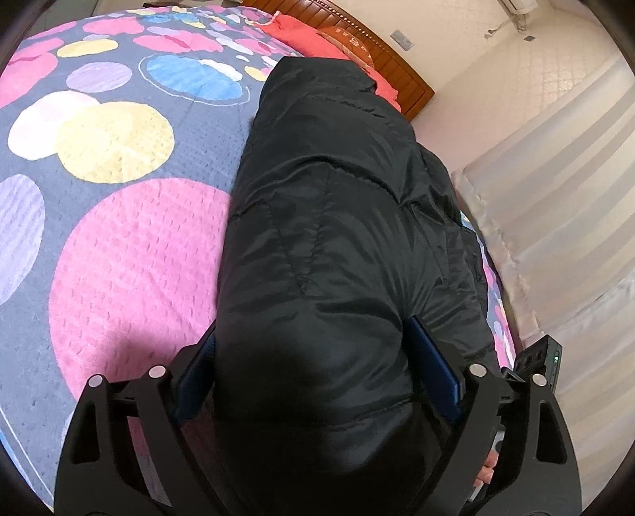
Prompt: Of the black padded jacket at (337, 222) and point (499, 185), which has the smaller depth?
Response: the black padded jacket at (337, 222)

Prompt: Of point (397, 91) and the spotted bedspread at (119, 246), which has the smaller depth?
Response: the spotted bedspread at (119, 246)

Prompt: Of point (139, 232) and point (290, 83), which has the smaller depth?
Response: point (139, 232)

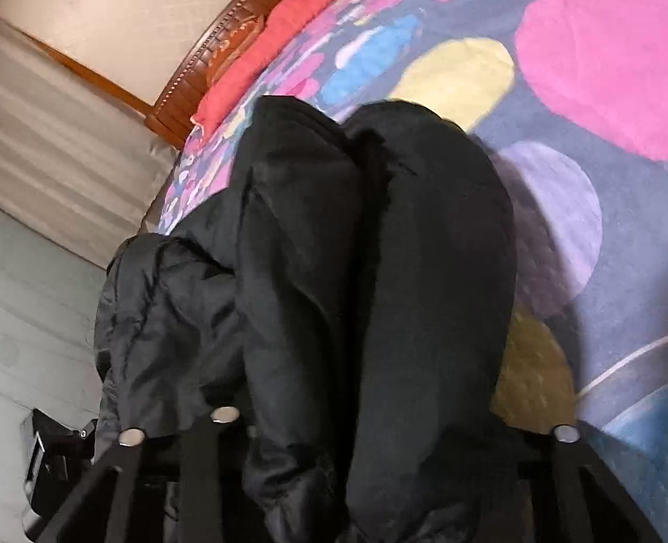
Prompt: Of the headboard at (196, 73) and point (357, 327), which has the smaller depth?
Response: point (357, 327)

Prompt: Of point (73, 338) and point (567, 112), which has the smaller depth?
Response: point (567, 112)

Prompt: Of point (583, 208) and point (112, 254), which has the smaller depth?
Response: point (583, 208)

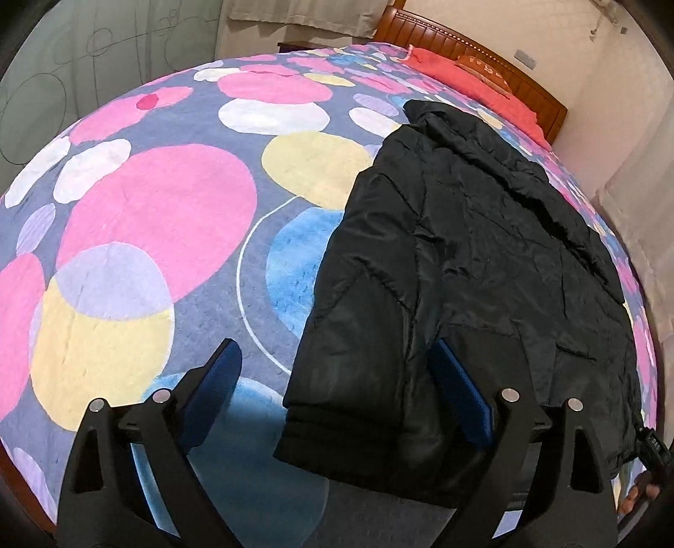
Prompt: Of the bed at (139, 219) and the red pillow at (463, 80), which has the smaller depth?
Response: the bed

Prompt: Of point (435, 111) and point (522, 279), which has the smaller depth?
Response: point (522, 279)

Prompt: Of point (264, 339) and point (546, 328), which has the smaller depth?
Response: point (264, 339)

